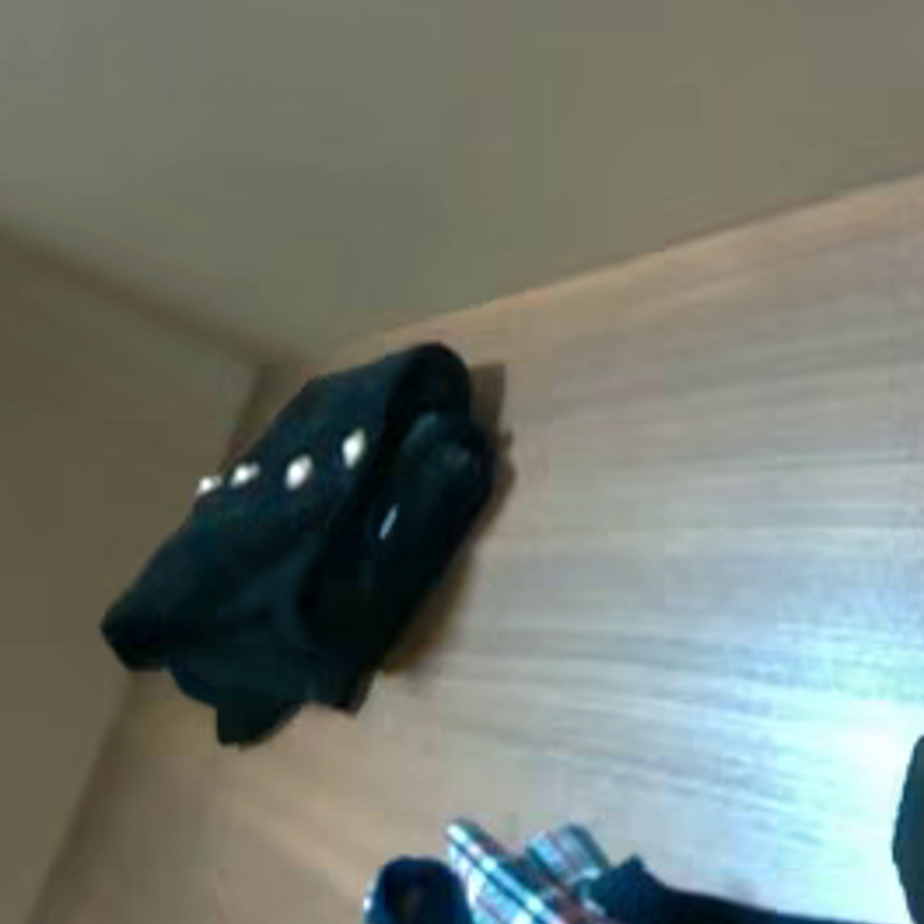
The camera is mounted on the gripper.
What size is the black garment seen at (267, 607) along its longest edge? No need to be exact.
Probably 29cm.
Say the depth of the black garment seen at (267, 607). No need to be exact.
Approximately 71cm.
